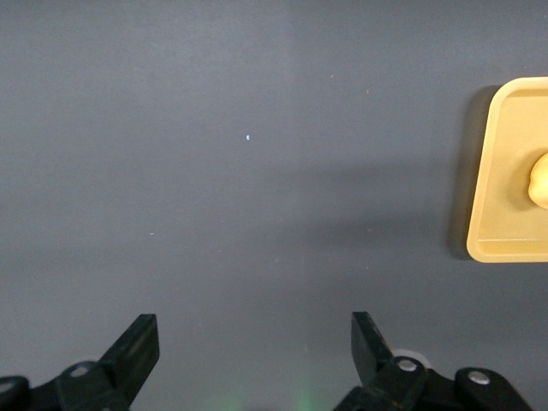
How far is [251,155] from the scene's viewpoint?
1.601 feet

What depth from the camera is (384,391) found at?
0.292 feet

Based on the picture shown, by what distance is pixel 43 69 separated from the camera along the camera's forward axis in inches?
17.99

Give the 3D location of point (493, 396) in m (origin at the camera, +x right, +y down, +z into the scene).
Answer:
(0.059, 0.050, 0.089)

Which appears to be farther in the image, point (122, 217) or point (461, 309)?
point (461, 309)

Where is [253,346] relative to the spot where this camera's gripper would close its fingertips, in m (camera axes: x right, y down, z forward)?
(-0.031, 0.186, 0.433)

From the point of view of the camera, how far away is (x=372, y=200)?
1.658 ft

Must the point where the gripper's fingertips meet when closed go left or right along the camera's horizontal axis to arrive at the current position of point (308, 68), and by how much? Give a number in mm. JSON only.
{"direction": "right", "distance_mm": 54}

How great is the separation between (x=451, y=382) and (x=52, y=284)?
644 mm

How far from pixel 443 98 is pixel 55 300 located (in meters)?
0.705

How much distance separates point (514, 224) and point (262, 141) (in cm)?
40.8

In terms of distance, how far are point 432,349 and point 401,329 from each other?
0.249ft

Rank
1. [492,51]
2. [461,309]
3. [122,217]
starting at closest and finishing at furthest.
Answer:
[492,51] → [122,217] → [461,309]

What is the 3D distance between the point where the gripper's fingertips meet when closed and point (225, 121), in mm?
367

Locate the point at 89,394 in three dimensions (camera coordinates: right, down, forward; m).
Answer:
(-0.052, 0.051, 0.091)

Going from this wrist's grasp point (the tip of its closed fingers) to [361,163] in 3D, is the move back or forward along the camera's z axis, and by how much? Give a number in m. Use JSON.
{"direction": "forward", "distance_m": 0.323}

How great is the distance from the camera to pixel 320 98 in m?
0.460

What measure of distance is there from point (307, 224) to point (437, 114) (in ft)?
0.799

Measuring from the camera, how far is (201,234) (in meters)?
0.530

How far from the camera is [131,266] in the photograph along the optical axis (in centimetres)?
55.2

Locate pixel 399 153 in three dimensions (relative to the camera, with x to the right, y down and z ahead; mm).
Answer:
(179, -81, 482)

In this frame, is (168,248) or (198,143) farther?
(168,248)

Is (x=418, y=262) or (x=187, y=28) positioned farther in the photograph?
(x=418, y=262)

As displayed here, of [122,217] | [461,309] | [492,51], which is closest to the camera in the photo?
[492,51]

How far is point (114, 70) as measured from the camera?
17.92 inches

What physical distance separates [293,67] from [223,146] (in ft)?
0.484

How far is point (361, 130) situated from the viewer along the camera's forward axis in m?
0.473
